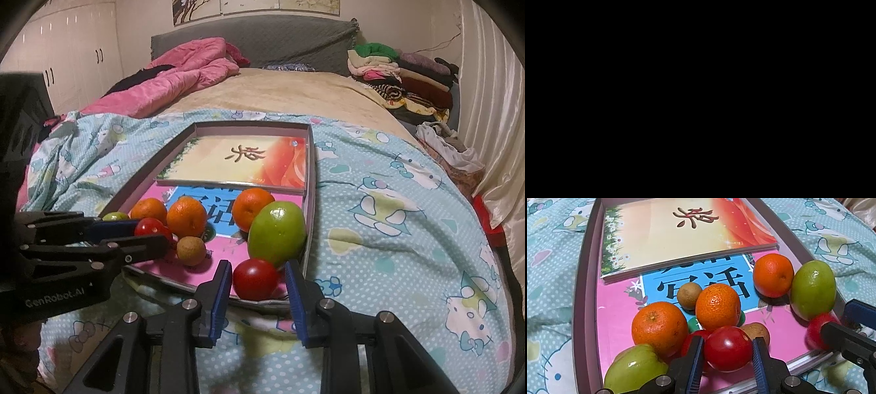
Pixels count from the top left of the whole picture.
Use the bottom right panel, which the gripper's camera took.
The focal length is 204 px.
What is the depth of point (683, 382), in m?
0.08
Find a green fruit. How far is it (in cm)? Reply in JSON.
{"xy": [633, 373], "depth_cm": 9.6}
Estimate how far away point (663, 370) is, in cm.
10.5
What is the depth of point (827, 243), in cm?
26.0
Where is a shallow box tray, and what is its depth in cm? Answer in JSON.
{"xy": [582, 268], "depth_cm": 15.1}
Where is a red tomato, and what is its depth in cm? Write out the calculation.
Position in the image: (728, 352)
Edges: (728, 326), (728, 372)
Size in pixels = 372 - 326 = 46 px
Physical size: about 2.6 cm
Distance = focal length * physical size / size in pixels = 204 * 2.6 / 46 = 11.5 cm
